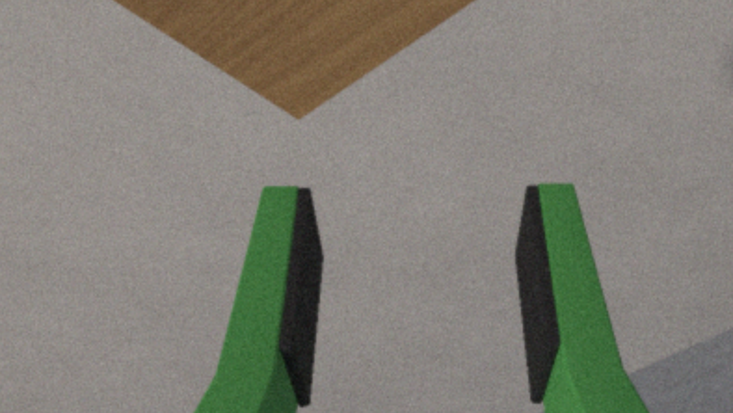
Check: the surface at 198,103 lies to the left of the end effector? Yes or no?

yes

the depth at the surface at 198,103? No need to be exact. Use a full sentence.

Along the camera's viewing axis, the surface at 198,103 is 303 mm out.

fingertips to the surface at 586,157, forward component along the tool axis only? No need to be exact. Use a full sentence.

The fingertips would come level with the surface at 586,157 after a forward move of 138 mm.

